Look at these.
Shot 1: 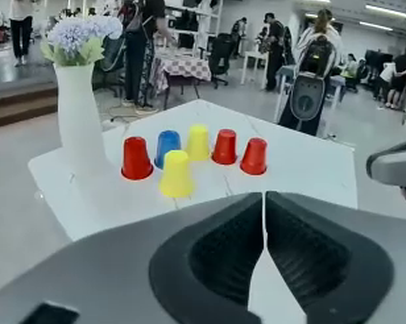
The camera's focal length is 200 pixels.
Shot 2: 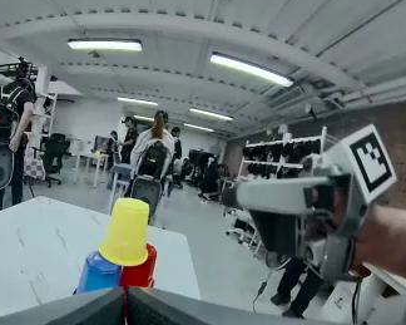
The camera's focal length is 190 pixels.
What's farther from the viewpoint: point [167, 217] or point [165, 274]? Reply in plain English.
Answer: point [167, 217]
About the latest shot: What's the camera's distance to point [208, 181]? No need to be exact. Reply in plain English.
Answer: I'd estimate 5.1 m.
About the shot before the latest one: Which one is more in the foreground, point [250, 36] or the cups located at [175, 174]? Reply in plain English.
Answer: The cups located at [175, 174] is nearer the lens.
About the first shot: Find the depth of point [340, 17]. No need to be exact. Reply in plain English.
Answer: Roughly 3.1 m.
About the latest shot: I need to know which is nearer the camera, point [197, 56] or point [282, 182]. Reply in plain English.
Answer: Going with point [282, 182].
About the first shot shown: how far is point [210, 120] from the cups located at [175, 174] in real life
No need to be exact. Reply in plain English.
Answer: My estimate is 0.4 m.
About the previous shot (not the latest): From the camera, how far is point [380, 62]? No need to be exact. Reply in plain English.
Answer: I'd say 2.9 m.
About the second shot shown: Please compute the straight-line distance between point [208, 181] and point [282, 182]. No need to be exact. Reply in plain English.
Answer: Just about 4.9 m.
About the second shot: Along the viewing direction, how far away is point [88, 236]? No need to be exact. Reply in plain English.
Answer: About 0.5 m.
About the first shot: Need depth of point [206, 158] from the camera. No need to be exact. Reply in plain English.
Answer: The depth is 0.6 m.
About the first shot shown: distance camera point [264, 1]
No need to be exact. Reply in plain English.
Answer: 3.7 m or so.
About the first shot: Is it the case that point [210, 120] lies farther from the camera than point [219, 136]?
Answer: yes
